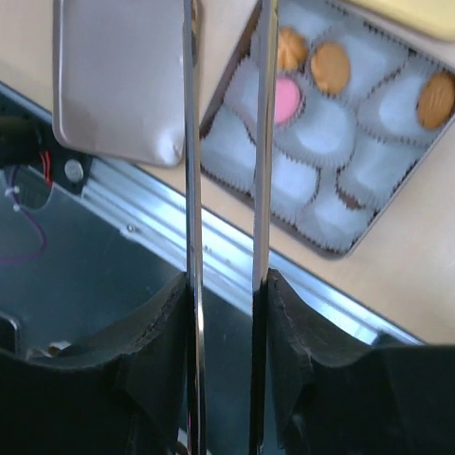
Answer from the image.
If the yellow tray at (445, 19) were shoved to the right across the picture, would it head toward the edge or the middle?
the edge
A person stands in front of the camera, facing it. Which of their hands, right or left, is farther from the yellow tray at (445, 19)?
right
